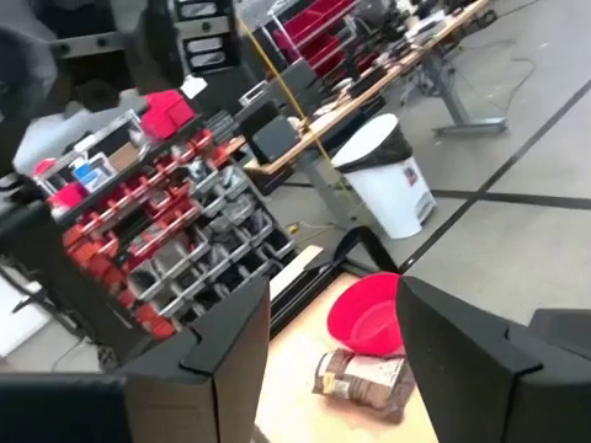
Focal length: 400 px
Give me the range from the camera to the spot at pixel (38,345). 439 centimetres
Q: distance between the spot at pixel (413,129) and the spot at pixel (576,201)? 211 centimetres
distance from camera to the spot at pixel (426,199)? 233 centimetres
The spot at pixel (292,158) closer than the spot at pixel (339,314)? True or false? false
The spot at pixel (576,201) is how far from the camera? 175 centimetres
